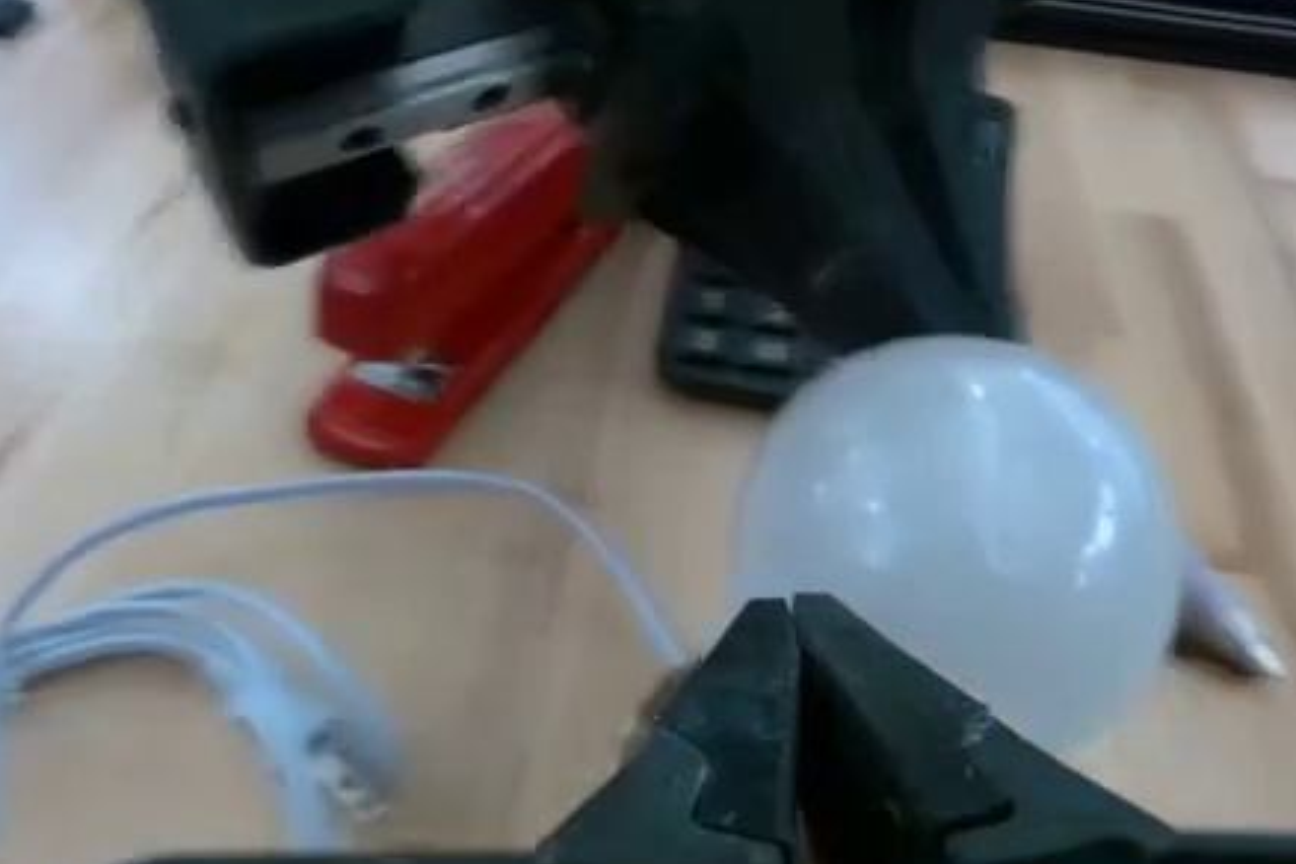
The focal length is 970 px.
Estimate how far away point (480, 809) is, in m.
0.230
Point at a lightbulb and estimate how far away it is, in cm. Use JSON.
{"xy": [954, 495], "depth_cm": 12.2}
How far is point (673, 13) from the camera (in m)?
0.125
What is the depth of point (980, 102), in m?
0.153
